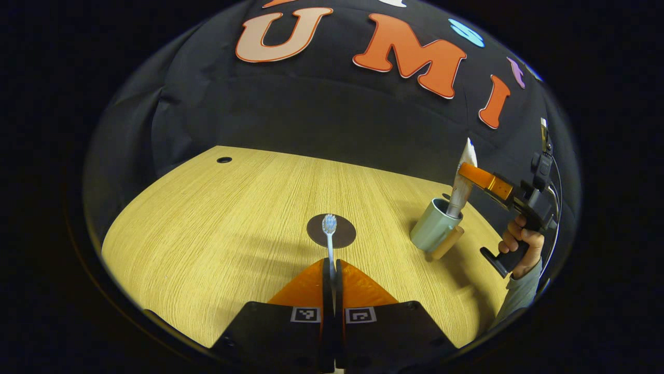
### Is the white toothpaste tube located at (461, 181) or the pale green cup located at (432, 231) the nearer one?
The white toothpaste tube sits closer.

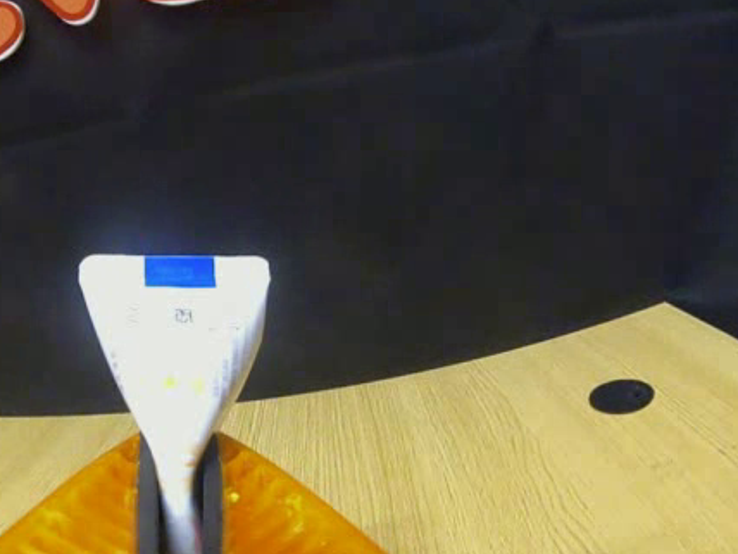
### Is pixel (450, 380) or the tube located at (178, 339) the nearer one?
The tube located at (178, 339) sits closer.

